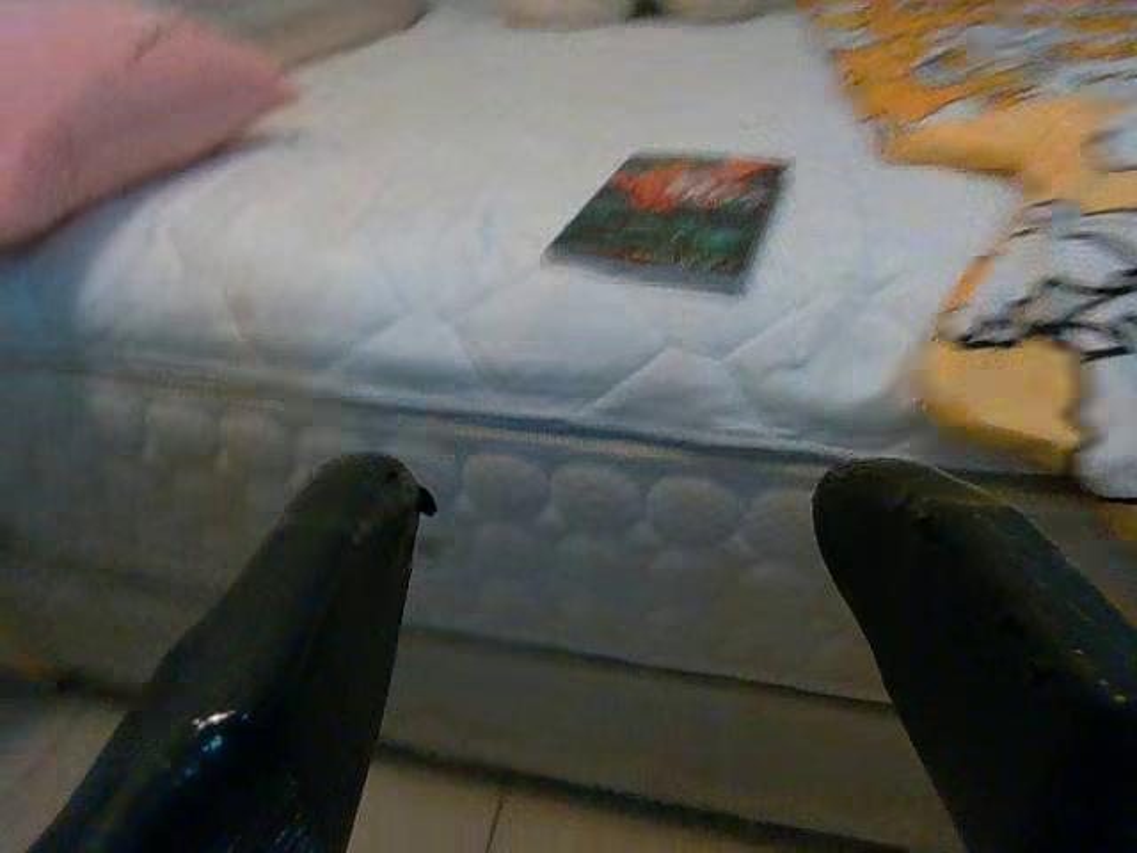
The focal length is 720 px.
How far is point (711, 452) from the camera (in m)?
0.444
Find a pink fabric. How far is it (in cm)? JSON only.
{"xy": [119, 93], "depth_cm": 61.1}
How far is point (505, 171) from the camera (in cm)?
67.6
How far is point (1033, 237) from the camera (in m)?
0.451
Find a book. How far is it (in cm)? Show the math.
Position in the image: (677, 217)
Edge pixels: (587, 203), (766, 228)
Size in pixels = √((766 - 587)² + (228 - 203)²) = 181 px
True size ≈ 14.3 cm
Distance = focal length · true size / size in pixels = 720 · 14.3 / 181 = 56.9 cm
